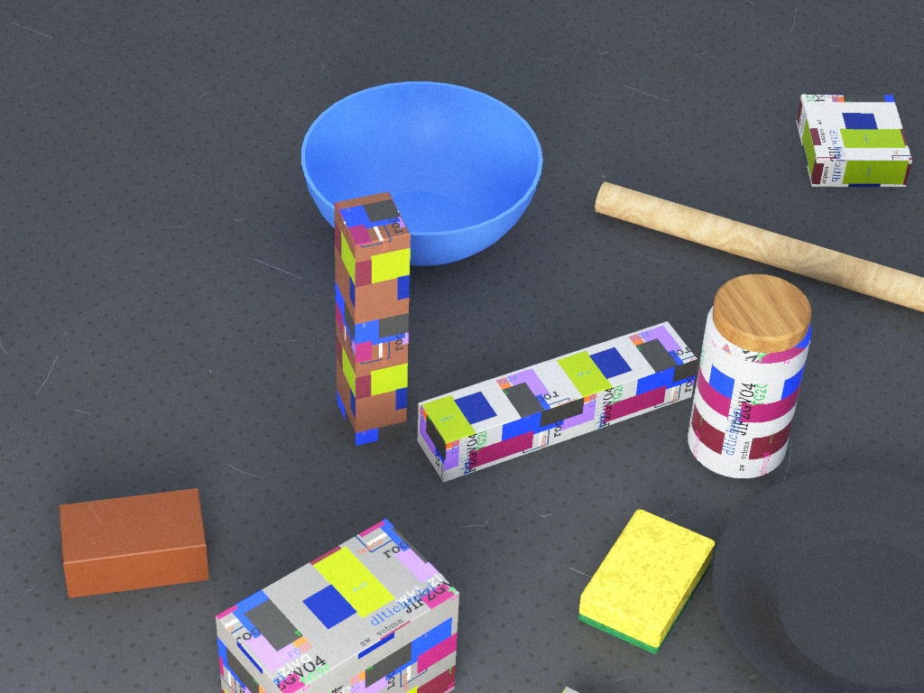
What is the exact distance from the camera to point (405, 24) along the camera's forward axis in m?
1.785

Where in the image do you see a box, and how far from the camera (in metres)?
(372, 316), 1.341 metres

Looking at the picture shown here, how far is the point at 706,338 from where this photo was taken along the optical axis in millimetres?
1357

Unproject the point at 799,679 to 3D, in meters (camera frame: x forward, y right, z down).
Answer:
(1.275, 0.212, 0.210)

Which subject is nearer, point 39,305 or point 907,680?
point 907,680

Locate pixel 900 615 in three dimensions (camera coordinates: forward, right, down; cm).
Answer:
(132.9, 28.8, 17.7)

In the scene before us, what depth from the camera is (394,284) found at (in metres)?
1.328

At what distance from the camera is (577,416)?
1.422m

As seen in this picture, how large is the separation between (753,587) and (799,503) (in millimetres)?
80

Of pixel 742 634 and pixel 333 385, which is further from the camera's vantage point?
pixel 333 385

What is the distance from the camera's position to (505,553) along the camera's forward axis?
4.464 feet

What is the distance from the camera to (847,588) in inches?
52.91

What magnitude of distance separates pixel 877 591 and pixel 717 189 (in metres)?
0.419

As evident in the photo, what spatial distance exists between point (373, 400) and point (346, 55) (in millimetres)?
457

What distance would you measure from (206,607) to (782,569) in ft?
1.257

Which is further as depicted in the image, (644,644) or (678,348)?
(678,348)

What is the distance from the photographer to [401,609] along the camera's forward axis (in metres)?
1.199

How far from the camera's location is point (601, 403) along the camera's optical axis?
142.6cm
